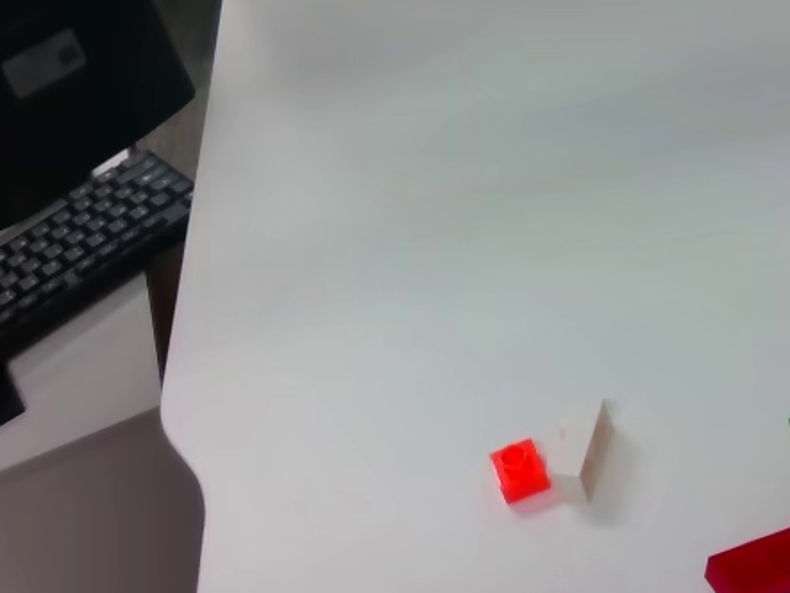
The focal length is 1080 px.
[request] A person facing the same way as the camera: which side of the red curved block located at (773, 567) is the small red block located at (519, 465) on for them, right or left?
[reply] left
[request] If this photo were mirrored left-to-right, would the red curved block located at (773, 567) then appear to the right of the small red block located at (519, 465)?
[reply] no
